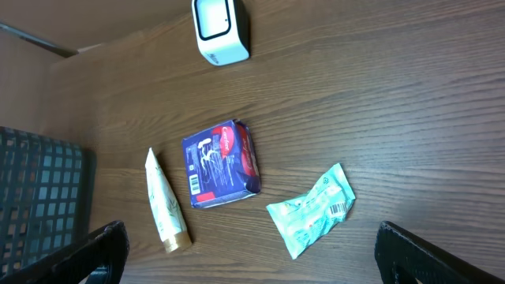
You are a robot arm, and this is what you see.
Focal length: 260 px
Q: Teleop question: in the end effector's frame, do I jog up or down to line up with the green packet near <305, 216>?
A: Down
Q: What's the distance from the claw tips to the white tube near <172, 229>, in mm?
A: Roughly 422 millimetres
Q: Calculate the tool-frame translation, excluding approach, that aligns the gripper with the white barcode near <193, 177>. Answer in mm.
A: Left 101 millimetres, down 175 millimetres
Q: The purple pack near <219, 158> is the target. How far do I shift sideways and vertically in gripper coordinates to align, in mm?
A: Left 52 millimetres, down 130 millimetres
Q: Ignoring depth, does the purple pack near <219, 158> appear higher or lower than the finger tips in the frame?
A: Higher
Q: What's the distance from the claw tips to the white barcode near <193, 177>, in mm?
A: Roughly 369 millimetres
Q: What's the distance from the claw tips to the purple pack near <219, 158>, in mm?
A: Roughly 332 millimetres
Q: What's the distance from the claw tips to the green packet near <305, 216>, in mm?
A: Roughly 302 millimetres
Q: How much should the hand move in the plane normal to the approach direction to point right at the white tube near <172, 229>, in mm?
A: Left 145 millimetres, down 274 millimetres
